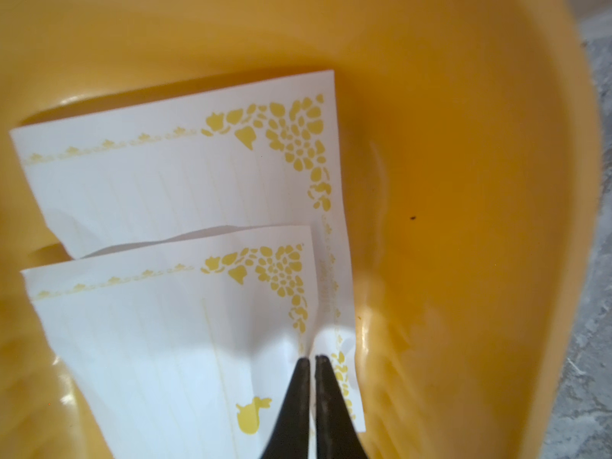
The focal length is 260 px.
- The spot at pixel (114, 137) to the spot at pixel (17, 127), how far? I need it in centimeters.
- ~2.5cm
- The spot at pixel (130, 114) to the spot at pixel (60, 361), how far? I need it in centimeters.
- ~9.3cm
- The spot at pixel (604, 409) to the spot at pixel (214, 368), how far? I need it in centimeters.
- ~21.9cm
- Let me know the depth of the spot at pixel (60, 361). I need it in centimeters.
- ~10.3cm
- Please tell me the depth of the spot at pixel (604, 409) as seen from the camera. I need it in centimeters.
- ~14.4cm
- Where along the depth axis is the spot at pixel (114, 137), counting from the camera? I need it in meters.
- ~0.080m
